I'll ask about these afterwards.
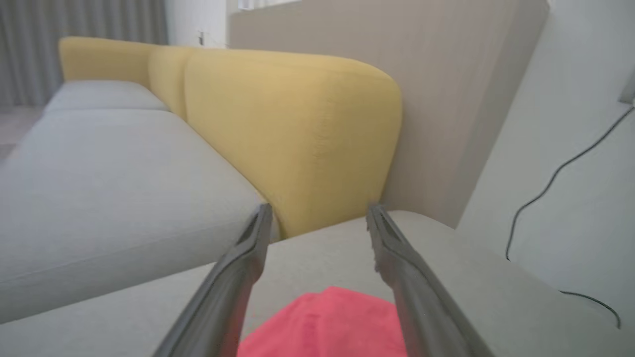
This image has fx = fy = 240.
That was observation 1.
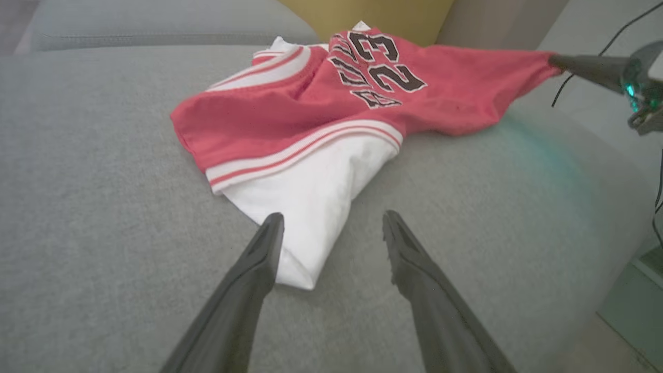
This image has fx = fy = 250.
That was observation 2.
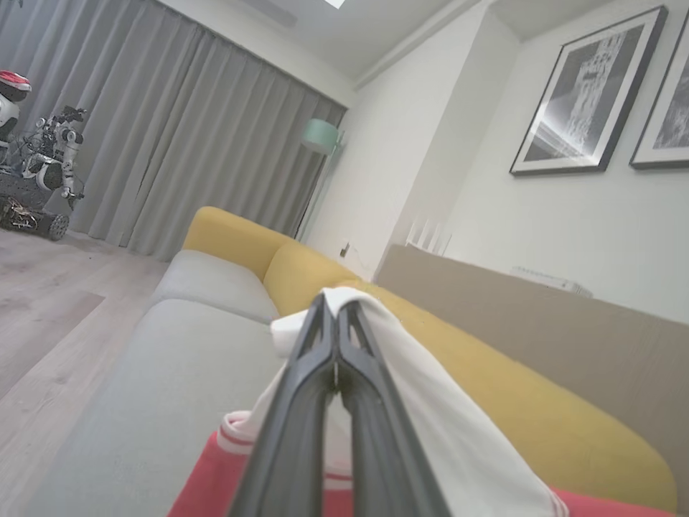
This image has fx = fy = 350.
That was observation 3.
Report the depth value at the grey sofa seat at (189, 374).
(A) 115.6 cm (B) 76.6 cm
(B) 76.6 cm
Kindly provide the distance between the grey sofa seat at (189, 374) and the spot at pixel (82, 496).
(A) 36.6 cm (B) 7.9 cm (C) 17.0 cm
(A) 36.6 cm
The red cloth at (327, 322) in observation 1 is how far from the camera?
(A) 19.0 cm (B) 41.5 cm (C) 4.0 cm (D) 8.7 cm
(A) 19.0 cm
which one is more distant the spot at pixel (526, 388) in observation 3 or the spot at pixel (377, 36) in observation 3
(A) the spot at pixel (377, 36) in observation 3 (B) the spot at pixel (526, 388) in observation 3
(A) the spot at pixel (377, 36) in observation 3
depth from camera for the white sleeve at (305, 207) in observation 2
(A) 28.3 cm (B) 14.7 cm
(B) 14.7 cm
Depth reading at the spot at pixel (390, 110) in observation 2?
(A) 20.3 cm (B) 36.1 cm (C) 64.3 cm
(A) 20.3 cm
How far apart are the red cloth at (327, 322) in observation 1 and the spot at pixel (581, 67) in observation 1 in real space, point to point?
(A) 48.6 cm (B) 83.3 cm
(B) 83.3 cm
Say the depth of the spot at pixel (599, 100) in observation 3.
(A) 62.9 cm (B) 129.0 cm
(B) 129.0 cm
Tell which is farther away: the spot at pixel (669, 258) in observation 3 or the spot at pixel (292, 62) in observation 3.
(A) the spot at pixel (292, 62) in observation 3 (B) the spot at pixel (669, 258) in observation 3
(A) the spot at pixel (292, 62) in observation 3
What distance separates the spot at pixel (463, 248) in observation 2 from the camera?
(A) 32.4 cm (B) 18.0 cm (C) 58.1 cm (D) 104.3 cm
(B) 18.0 cm
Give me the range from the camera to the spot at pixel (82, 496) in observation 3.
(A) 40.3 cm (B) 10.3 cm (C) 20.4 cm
(A) 40.3 cm
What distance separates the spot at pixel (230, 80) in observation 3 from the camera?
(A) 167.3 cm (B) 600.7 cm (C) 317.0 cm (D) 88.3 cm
(C) 317.0 cm
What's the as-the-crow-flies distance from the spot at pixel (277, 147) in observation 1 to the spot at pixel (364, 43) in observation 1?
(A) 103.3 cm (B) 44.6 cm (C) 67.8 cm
(B) 44.6 cm
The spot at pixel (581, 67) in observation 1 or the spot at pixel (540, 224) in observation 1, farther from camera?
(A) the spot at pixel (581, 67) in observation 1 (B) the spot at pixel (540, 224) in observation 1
(B) the spot at pixel (540, 224) in observation 1
